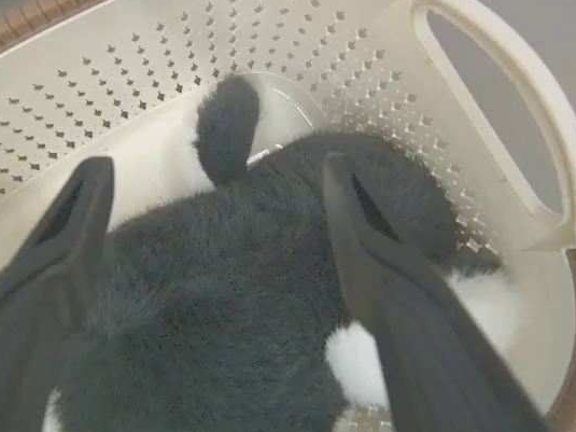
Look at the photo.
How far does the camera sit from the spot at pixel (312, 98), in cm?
33.8 centimeters
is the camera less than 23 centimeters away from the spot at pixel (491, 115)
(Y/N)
N
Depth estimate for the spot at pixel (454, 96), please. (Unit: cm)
24.7 centimeters
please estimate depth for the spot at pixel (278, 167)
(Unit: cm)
27.5 centimeters
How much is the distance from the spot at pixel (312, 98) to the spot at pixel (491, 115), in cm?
12.9 centimeters
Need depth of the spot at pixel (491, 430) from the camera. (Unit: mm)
61 millimeters
